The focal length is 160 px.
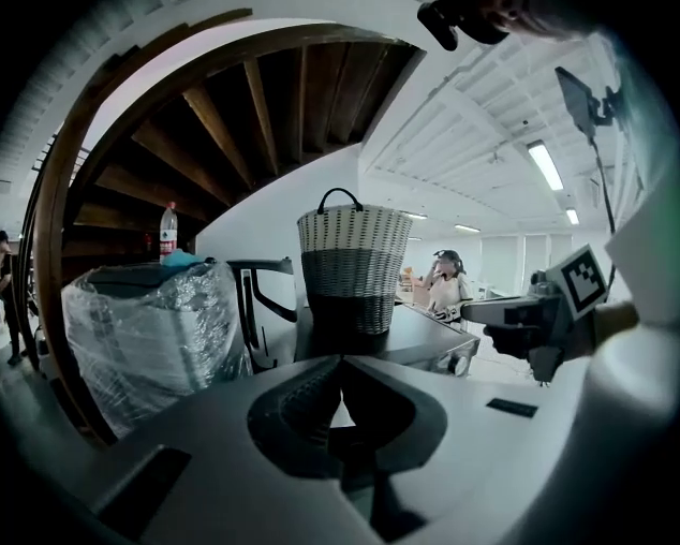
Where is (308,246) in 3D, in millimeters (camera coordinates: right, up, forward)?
(-109, 91, 547)

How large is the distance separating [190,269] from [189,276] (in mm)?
22

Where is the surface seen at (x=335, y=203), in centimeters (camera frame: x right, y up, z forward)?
(-5.2, 76.5, 170.0)

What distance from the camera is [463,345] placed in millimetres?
417

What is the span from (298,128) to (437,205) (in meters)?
3.64

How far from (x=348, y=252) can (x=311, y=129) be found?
55.03 inches

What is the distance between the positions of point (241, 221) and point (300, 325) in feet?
4.48

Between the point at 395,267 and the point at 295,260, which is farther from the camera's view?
the point at 295,260

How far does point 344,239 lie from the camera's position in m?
0.48

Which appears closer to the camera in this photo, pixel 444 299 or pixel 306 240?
pixel 306 240

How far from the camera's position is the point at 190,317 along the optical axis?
343 mm

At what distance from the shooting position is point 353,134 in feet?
5.04

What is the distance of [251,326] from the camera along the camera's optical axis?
3.440 ft

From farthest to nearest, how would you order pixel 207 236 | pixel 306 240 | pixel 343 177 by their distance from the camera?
pixel 343 177, pixel 207 236, pixel 306 240

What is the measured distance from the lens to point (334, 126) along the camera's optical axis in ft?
4.13

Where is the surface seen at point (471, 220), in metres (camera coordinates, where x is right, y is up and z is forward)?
(3.879, 1.542, 3.907)

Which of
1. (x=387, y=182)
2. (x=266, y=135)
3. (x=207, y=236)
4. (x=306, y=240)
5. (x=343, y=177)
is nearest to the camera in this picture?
(x=306, y=240)

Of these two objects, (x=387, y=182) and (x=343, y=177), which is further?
(x=387, y=182)

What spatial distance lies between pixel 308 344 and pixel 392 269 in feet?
1.21

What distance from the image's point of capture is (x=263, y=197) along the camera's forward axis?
1.45m

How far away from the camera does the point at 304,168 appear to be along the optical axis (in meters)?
1.52

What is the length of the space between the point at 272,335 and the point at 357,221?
1.06m

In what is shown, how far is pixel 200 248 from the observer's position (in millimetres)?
1344
